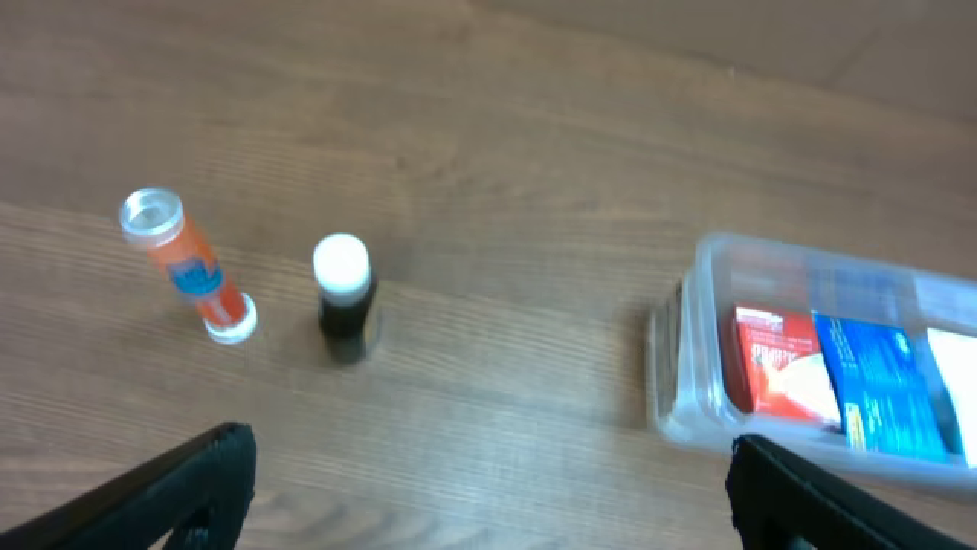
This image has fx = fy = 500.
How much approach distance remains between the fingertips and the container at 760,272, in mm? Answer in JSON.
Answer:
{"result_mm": 259}
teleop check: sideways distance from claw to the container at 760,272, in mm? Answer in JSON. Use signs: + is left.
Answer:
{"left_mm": -200}
